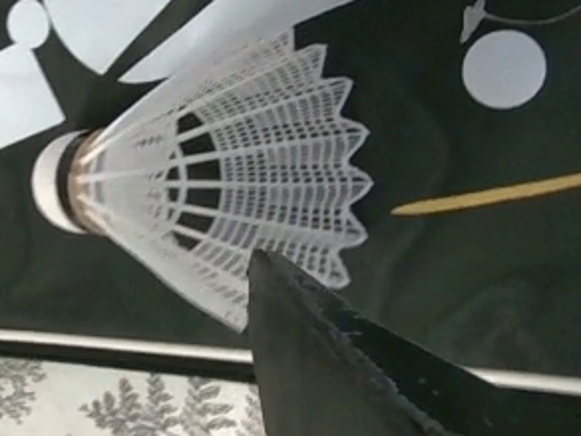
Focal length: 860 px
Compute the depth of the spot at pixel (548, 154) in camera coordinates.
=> About 19.3 cm from the camera.
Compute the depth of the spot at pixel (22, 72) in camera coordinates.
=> About 22.5 cm from the camera.
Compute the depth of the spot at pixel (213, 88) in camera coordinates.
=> About 20.0 cm from the camera.
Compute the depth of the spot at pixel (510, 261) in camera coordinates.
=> About 20.0 cm from the camera.
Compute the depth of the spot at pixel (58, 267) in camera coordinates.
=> About 23.9 cm from the camera.
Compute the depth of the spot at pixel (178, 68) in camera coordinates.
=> About 21.3 cm from the camera.
